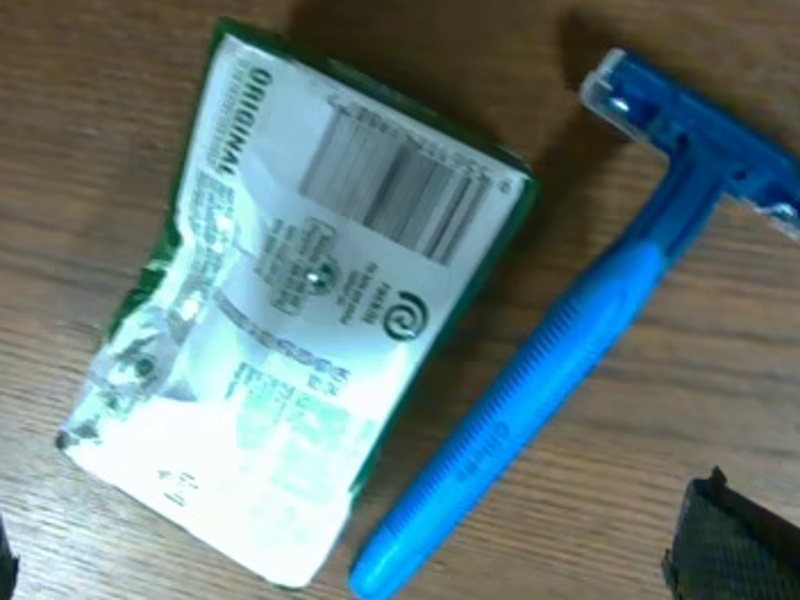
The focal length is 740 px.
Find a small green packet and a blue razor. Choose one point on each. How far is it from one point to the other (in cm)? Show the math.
Small green packet: at (348, 217), depth ≈ 11.1 cm
Blue razor: at (726, 160), depth ≈ 11.3 cm
Gap across the image ≈ 5.9 cm
Depth gap = 11.3 − 11.1 = 0.2 cm
Distance = √(gap across the image² + depth gap²) = √(5.9² + 0.2²) = 5.9 cm
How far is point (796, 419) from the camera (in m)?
0.130
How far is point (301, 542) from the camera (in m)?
0.130
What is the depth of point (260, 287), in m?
0.115
